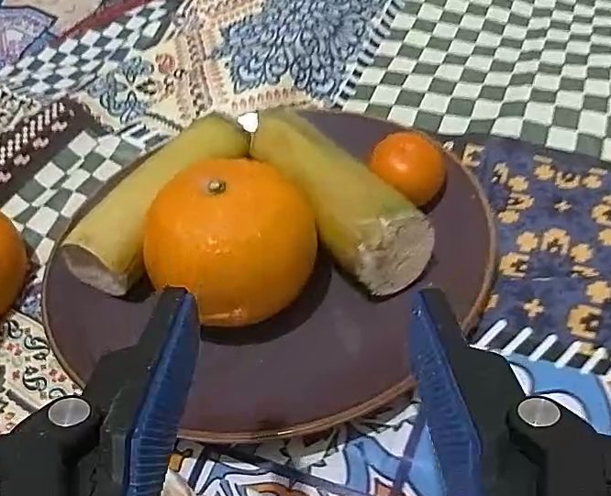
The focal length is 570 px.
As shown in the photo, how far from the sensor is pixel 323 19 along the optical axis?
1.108 ft

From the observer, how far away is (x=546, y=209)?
239 mm

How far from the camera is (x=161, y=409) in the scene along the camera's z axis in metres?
0.091

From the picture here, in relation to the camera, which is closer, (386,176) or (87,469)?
(87,469)

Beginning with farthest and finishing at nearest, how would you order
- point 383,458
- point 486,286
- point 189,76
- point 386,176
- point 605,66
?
1. point 189,76
2. point 605,66
3. point 386,176
4. point 486,286
5. point 383,458

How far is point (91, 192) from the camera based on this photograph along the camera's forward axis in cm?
28.3

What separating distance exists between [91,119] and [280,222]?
192mm

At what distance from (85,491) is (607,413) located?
169 mm

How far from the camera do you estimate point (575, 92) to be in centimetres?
27.6

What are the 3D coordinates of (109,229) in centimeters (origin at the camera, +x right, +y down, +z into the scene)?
(-8.0, -0.6, 22.4)

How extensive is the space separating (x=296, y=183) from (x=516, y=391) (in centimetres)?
13.8

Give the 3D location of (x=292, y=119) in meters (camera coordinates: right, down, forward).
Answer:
(-0.006, -0.060, 0.264)

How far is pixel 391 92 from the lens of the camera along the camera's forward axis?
1.026 ft

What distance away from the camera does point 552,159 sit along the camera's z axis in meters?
0.258

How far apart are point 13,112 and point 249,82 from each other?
18.8 centimetres

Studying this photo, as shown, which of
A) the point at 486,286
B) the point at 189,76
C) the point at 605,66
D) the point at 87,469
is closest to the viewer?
the point at 87,469

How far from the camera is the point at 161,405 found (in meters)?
0.091

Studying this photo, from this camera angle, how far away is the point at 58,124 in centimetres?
31.4

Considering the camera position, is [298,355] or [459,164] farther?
[459,164]

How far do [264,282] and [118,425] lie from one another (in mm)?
118

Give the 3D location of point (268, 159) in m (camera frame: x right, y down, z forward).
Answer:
(-0.017, -0.040, 0.255)

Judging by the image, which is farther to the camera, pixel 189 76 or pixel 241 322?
pixel 189 76

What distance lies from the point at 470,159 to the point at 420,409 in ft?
0.451
